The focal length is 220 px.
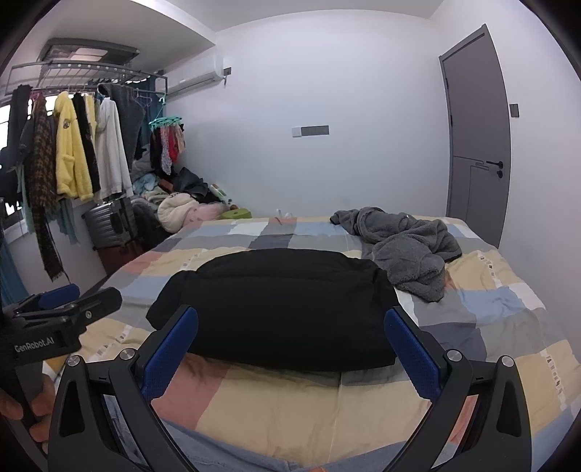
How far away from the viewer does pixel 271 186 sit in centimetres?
212.1

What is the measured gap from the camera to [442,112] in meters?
1.462

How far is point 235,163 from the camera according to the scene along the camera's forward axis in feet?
6.831

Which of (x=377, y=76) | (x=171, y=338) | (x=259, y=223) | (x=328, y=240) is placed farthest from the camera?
(x=377, y=76)

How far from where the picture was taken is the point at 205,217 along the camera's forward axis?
1.958 meters

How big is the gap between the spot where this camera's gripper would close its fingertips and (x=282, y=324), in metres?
0.258

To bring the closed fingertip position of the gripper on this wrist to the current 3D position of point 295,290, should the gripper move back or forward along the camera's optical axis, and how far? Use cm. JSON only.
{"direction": "forward", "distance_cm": 27.4}

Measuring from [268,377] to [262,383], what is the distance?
0.019 m

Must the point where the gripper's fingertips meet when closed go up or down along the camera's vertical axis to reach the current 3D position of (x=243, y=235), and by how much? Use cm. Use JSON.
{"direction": "up", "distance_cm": 7.3}

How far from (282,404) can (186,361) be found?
248mm

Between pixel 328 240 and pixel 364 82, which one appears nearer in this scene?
pixel 328 240

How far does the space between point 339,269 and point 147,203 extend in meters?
2.010

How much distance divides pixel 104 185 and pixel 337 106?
1.987m

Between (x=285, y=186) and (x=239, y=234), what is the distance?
1120 mm

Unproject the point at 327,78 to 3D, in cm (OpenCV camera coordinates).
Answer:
(35.4, -148.2, 159.5)

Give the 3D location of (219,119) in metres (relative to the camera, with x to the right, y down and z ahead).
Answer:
(-0.687, -1.229, 1.919)

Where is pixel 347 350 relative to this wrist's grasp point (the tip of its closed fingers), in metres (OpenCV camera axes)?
(0.100, 0.150, 0.214)

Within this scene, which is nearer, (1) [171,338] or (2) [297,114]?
(1) [171,338]

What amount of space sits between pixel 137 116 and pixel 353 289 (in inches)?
71.69

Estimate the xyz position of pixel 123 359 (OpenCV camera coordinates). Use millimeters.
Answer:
(-68, 48, 64)

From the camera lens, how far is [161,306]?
42.1cm

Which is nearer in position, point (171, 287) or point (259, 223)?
point (171, 287)

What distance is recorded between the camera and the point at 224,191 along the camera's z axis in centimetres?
221.9

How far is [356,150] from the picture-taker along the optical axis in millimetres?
1834

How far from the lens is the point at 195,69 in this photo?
156.4 centimetres

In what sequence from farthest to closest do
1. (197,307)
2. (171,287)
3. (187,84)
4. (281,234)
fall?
(187,84) > (281,234) > (171,287) > (197,307)

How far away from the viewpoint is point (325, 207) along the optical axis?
6.943 ft
